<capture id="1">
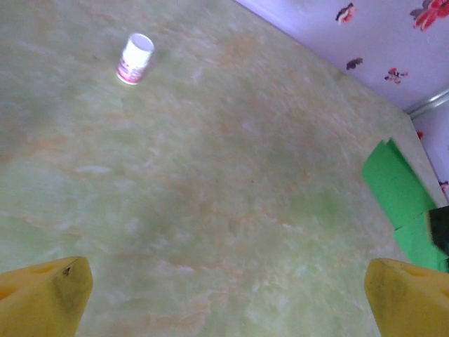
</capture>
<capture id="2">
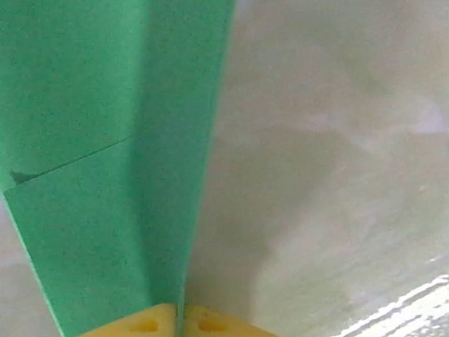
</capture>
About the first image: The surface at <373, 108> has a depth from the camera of 701 millimetres.
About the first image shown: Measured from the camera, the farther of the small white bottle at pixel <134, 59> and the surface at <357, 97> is the surface at <357, 97>.
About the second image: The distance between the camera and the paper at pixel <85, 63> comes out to 97 millimetres.
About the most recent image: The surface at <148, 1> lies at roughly 100 millimetres from the camera.
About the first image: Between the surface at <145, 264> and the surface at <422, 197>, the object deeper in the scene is the surface at <422, 197>.
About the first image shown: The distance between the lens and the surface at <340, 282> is 361 millimetres.
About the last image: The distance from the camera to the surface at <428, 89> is 106 millimetres.
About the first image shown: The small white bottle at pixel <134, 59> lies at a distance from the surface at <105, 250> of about 192 millimetres.
